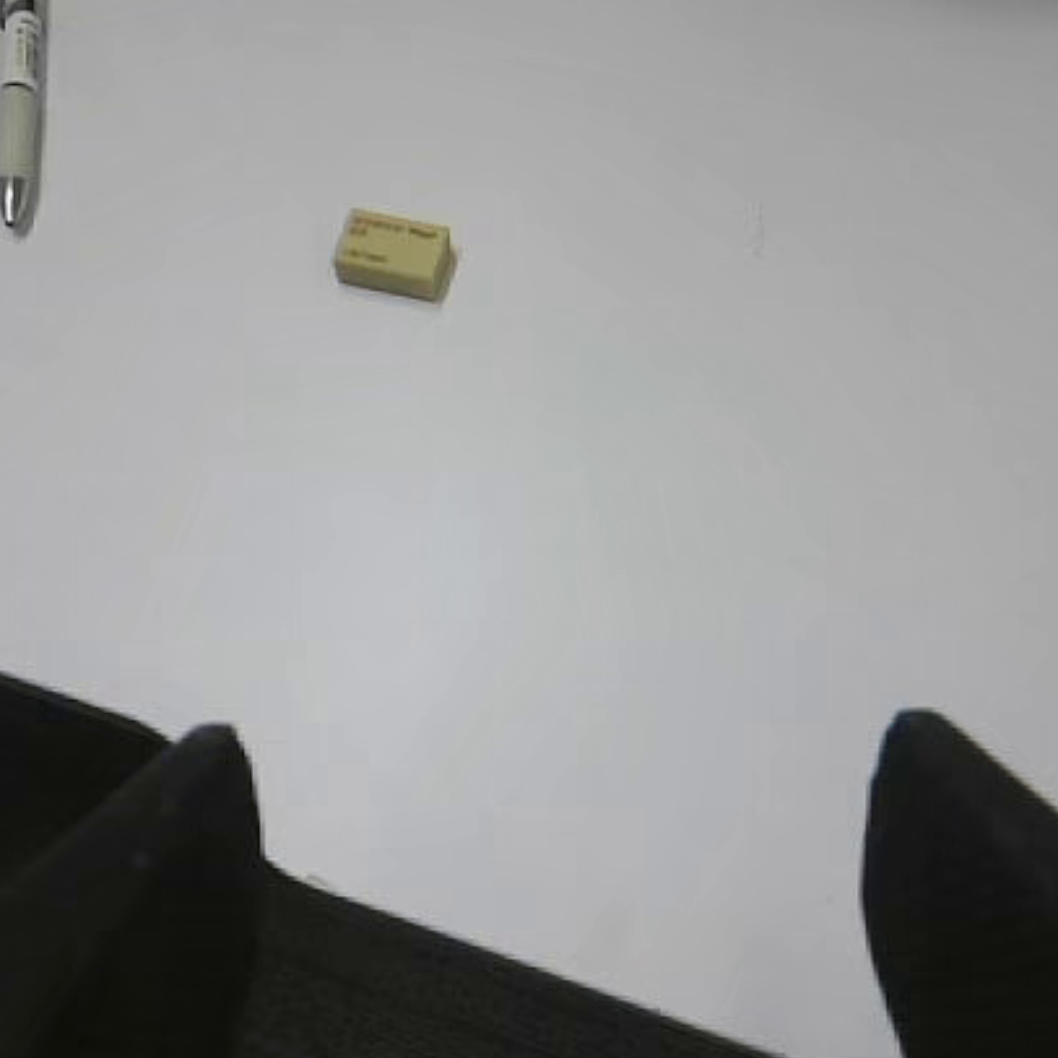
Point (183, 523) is 0.0 cm above the table.
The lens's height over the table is 31.6 cm.
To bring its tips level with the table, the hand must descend 19.6 cm.
